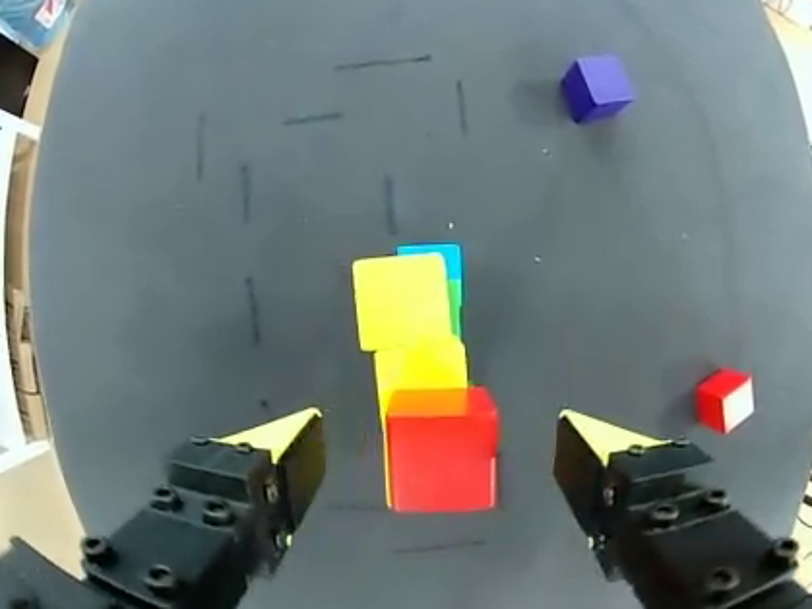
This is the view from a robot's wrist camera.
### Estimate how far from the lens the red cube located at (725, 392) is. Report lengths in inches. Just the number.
8.0

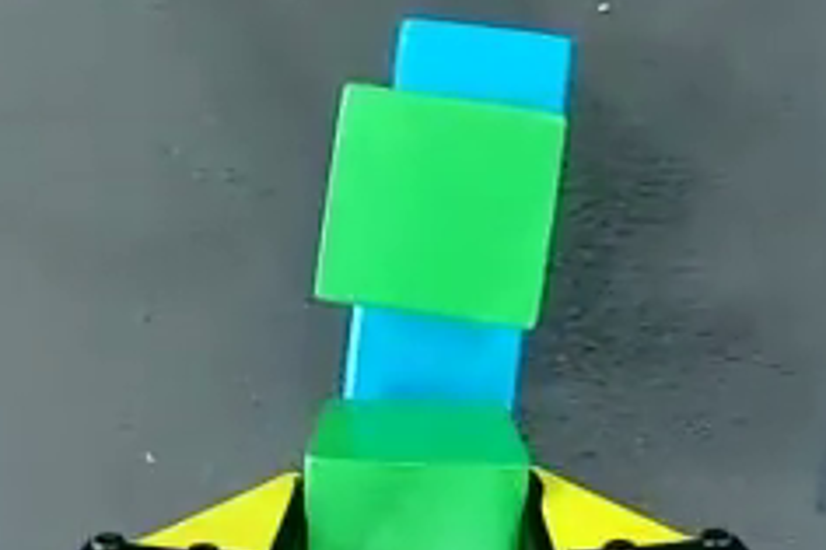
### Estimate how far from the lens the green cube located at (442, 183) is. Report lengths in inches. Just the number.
3.8

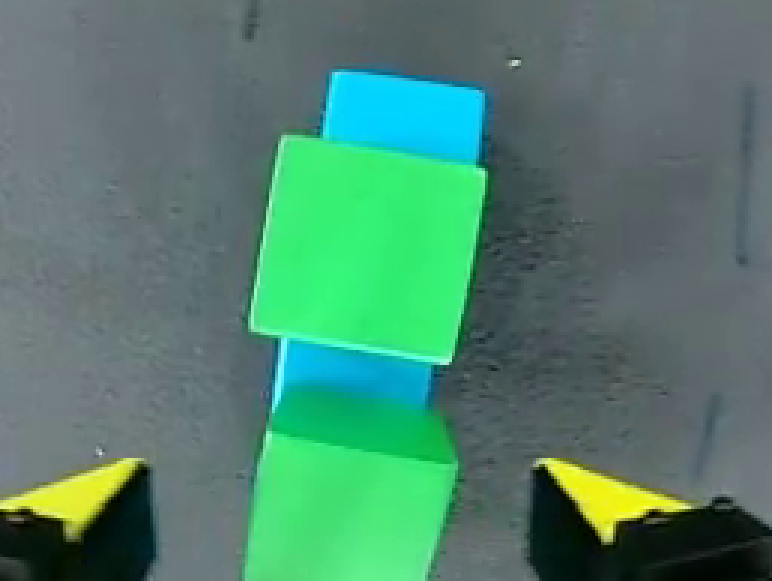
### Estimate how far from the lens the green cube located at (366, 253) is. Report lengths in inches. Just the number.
3.5

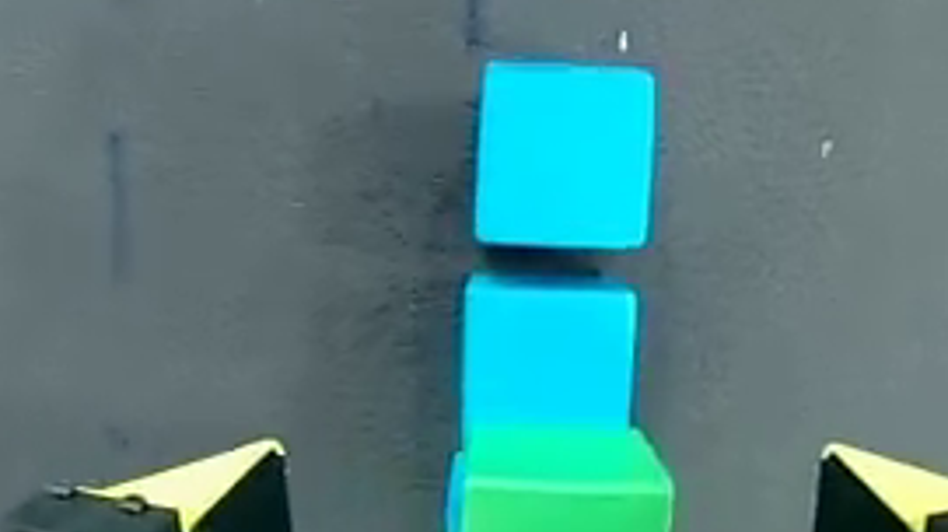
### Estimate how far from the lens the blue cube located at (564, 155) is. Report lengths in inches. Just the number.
5.0

